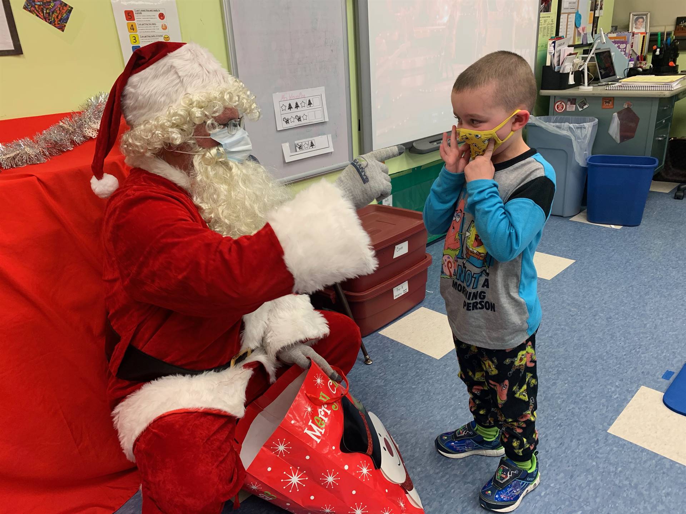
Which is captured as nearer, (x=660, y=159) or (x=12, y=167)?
(x=12, y=167)

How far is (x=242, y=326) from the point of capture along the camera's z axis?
1.32m

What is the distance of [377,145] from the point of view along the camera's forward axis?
2.38m

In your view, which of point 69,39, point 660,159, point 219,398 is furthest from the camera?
point 660,159

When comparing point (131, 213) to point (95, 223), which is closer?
point (131, 213)

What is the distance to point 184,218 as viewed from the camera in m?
0.94

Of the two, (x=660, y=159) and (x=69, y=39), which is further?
(x=660, y=159)

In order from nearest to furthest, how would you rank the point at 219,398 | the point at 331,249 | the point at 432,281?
the point at 331,249 → the point at 219,398 → the point at 432,281

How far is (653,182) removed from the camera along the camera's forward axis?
369 centimetres

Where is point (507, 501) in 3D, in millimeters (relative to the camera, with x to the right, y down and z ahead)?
(433, 644, 1211)

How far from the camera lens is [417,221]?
82.4 inches

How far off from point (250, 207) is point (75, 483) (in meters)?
0.92

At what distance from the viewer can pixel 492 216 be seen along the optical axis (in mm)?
973

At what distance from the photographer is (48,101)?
4.56 ft

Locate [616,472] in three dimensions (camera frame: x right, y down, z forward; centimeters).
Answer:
(77, 61, 130)

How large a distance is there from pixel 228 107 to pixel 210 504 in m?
0.91

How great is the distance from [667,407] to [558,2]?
3.15 metres

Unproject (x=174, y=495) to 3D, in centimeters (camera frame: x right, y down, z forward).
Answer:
(-37, 52, 100)

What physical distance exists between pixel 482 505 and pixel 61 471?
44.5 inches

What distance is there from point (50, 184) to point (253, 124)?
872 mm

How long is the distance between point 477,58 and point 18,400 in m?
2.85

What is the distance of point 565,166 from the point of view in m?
3.04

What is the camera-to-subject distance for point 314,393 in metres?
1.09
